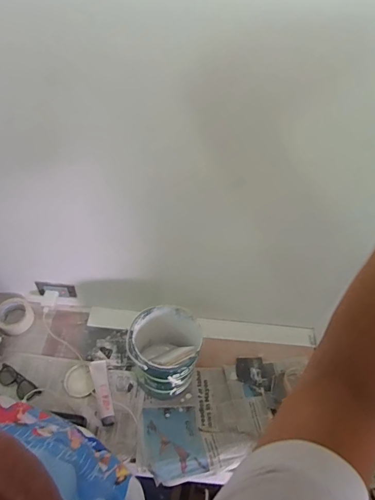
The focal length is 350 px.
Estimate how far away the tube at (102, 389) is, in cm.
92.7
